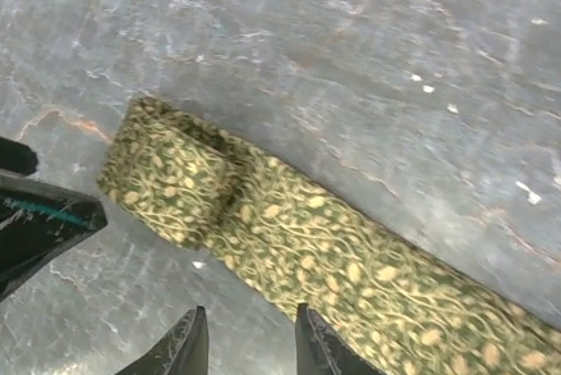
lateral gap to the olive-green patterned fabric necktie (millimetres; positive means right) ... -14
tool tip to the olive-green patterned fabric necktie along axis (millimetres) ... 89
